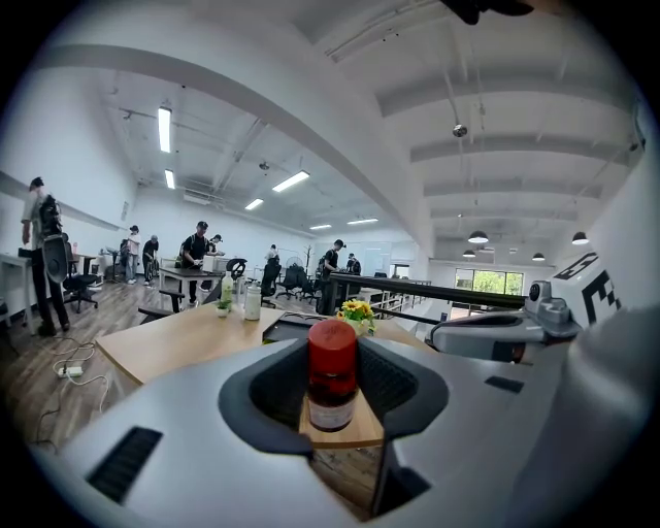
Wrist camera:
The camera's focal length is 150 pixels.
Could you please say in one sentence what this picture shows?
A wrist or gripper camera view shows a red-topped container between dark gripper fingers, with a wooden table and several people in a bright workspace behind it.
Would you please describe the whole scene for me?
The view is a wide, fisheye look into a large white room with bright ceiling lights, where several people stand around desks and chairs. In the foreground are the gripper and the object it is working with, near a light wooden table that also holds some yellow flowers. Part of a white and grey machine is visible on the right.
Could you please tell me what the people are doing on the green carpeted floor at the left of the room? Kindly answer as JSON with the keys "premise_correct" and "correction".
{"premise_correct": false, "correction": "The floor at the left is not green carpet; it has a brownish-grey, wood-look surface, and people are standing on it."}
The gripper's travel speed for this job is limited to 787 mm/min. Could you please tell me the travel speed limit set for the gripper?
787 mm/min
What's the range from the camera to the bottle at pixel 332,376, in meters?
0.09 m
